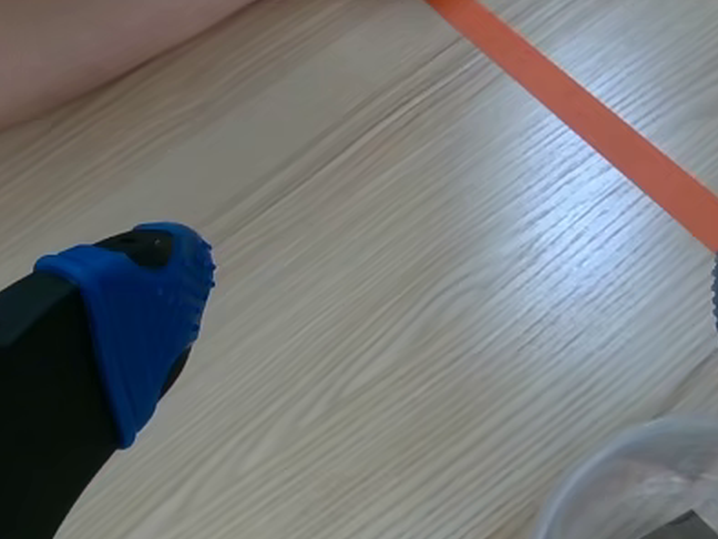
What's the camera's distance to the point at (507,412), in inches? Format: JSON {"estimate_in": 10.9}
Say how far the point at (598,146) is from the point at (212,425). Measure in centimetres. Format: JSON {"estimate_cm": 20.6}
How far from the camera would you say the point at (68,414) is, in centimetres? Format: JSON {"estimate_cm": 8.9}
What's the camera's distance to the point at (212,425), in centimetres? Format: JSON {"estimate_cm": 30.8}
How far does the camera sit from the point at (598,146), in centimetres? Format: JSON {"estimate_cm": 31.2}
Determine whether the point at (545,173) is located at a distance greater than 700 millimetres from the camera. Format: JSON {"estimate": false}
